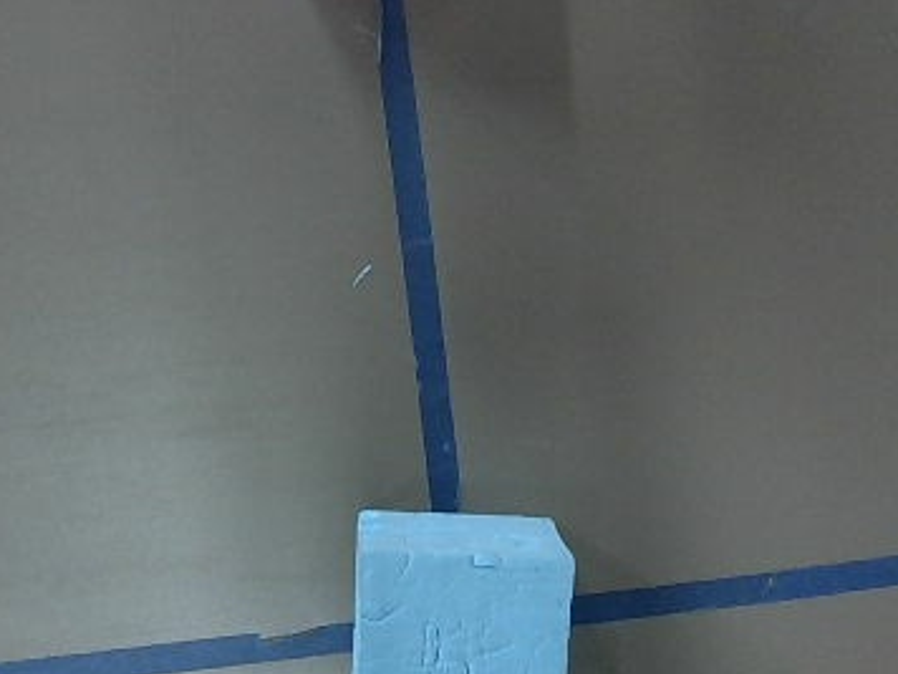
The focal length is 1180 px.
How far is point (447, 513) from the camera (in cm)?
37.8
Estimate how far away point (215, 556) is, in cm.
38.1
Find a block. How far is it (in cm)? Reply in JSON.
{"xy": [460, 639], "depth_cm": 32.7}
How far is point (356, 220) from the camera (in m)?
0.363
